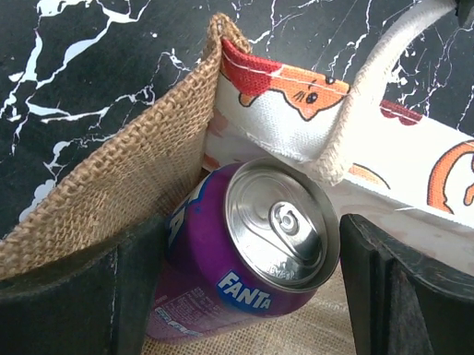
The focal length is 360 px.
- To grasp the purple Fanta can at x=253, y=236, what opening width is needed? Give it in inches. Roughly is fine. Number only.
= 3
- In this picture, how far from the camera is the purple Fanta can at x=253, y=236? Give it in inches. Roughly is fine. Number only.
= 5
